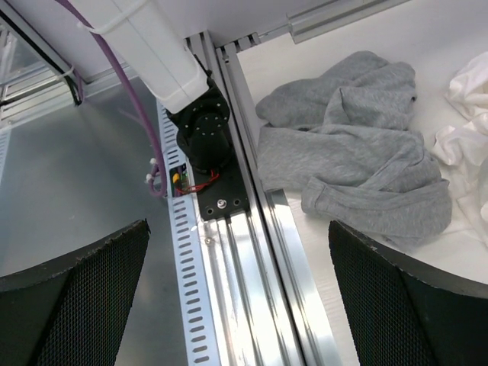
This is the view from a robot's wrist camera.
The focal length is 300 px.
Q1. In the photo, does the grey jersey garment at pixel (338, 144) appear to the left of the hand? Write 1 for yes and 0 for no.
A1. 0

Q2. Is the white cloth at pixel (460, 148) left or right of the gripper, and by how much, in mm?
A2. right 256

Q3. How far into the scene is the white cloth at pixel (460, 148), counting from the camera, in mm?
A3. 344

